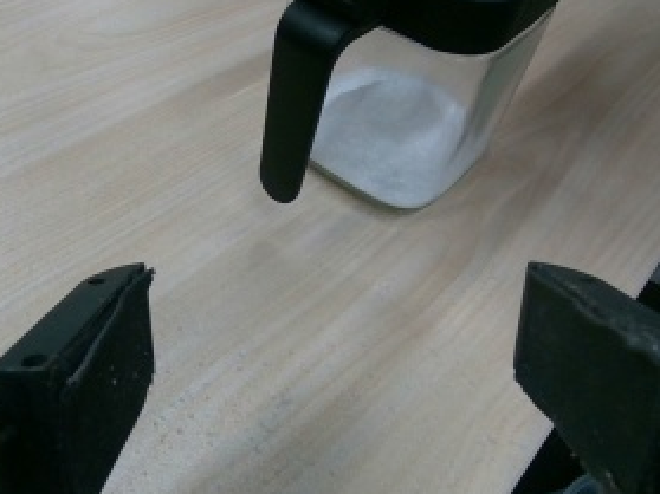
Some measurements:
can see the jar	Y
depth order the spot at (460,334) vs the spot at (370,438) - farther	spot at (460,334)
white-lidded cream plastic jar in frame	N
